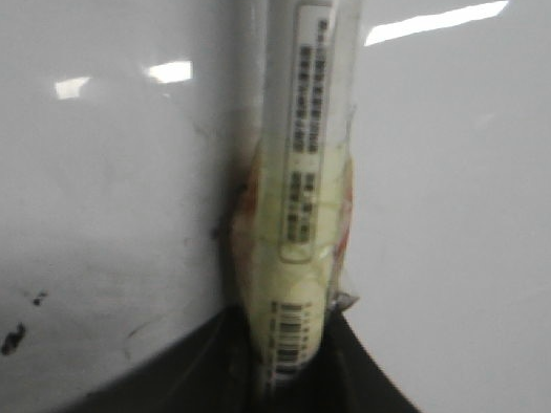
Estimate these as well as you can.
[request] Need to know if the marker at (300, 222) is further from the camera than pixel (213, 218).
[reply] no
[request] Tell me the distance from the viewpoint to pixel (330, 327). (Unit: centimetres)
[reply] 10.2 centimetres
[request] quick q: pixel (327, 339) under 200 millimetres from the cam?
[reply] yes
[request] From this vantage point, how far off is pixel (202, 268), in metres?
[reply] 0.111 metres
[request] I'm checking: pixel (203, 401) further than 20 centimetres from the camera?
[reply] no
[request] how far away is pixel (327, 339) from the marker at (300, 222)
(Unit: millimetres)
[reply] 29 millimetres
